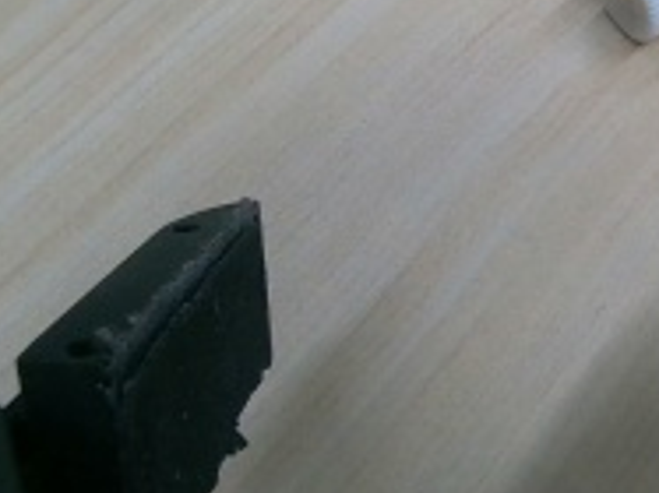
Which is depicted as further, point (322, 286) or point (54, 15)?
point (54, 15)

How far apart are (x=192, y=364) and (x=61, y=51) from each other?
92mm

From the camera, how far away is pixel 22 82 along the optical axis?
0.148 m

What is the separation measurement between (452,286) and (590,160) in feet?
0.114

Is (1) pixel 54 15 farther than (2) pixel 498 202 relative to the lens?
Yes

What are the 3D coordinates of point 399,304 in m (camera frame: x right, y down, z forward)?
(0.012, 0.009, 0.126)

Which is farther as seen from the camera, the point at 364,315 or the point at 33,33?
the point at 33,33

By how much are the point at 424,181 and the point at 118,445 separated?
0.079 meters

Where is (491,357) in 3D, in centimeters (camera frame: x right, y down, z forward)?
(2.6, 1.8, 12.1)

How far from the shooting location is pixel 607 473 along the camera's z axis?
0.113 m

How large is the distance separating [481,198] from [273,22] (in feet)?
0.173

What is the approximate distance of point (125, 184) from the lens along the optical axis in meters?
0.138

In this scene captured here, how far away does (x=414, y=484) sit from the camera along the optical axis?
0.116 metres

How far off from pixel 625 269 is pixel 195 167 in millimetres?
76

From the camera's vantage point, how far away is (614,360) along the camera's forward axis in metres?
0.119

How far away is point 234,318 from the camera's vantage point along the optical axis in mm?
87

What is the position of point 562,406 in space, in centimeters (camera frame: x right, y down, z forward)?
(3.7, 2.5, 11.7)

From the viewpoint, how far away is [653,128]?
0.133 m

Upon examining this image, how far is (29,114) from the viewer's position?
145mm

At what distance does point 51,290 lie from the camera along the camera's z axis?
133mm

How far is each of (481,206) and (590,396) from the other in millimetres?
37
